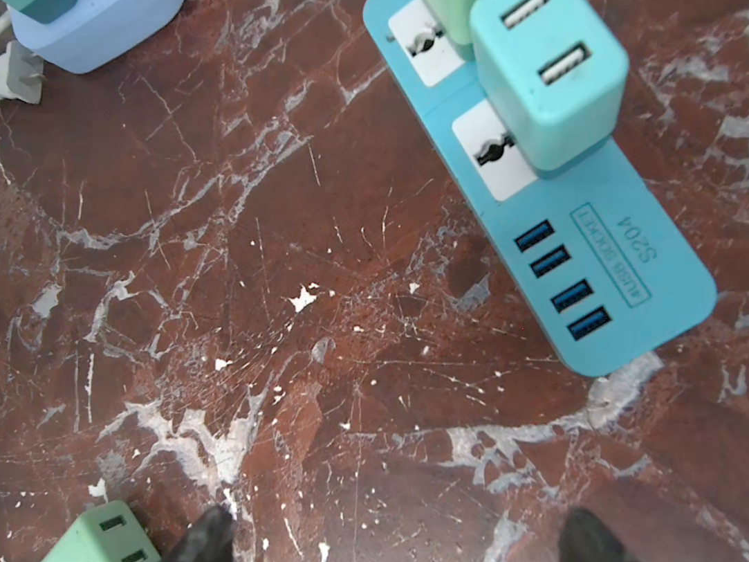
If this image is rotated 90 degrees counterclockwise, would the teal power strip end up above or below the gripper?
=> above
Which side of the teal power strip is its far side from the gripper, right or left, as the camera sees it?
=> right
